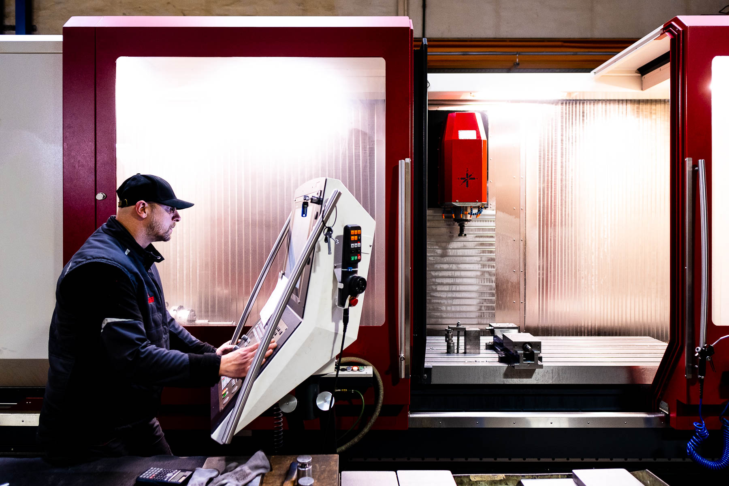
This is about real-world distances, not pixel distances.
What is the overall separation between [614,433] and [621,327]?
0.97 metres

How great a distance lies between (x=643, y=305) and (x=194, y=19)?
3.50 meters

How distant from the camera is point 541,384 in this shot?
2.49m

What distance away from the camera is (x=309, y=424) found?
87.6 inches

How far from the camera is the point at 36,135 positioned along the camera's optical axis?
223 cm

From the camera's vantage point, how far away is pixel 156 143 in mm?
2201

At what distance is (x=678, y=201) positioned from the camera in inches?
87.2

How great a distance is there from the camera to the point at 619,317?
313 centimetres

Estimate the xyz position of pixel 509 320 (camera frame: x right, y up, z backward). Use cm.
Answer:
(110, -59, -320)

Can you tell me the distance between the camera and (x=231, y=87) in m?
2.21

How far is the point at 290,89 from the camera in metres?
2.21

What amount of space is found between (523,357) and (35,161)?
9.40ft

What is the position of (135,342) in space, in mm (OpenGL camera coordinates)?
(-841, -364, -1549)

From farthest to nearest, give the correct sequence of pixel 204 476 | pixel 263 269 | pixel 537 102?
pixel 537 102 → pixel 263 269 → pixel 204 476

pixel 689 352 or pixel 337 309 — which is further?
pixel 689 352

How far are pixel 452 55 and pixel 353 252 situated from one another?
2.60m

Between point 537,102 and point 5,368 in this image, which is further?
point 537,102

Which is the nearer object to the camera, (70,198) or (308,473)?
(308,473)

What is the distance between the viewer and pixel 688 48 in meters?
2.19

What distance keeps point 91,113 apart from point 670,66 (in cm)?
309

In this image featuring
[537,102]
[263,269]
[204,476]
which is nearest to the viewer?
[204,476]

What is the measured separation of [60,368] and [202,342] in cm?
63

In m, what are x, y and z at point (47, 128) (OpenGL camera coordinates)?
(-1.68, 0.61, -2.23)
